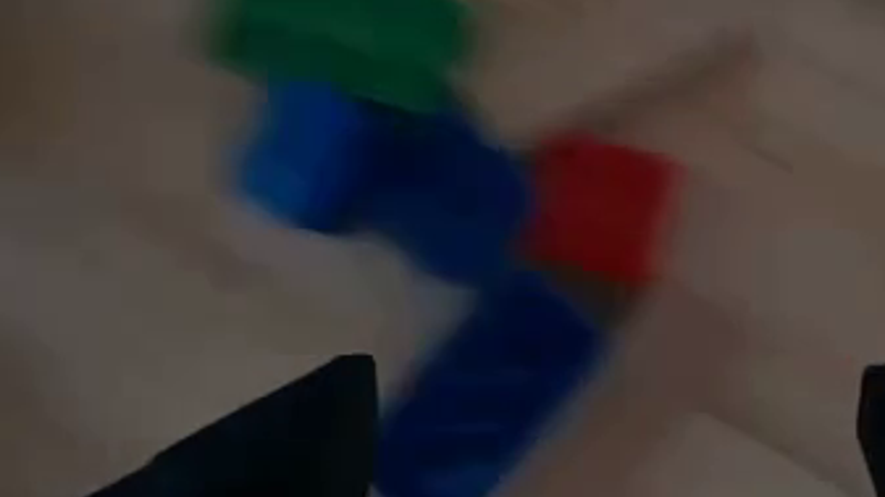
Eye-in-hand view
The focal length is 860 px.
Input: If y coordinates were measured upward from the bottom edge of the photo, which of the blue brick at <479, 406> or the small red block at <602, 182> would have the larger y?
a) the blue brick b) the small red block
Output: b)
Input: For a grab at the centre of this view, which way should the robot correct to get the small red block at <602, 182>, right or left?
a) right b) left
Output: a)
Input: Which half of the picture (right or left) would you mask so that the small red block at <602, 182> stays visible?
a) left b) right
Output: a)
